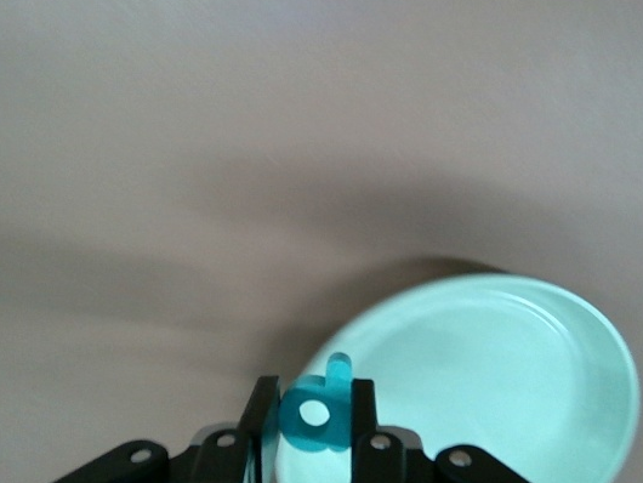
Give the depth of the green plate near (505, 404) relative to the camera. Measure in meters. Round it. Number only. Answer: 0.27
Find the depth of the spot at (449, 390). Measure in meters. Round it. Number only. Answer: 0.26
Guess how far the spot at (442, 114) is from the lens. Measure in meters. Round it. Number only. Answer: 0.22
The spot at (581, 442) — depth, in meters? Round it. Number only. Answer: 0.27
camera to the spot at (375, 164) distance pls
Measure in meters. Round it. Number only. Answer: 0.22
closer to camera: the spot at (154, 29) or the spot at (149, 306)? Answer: spot at (154, 29)
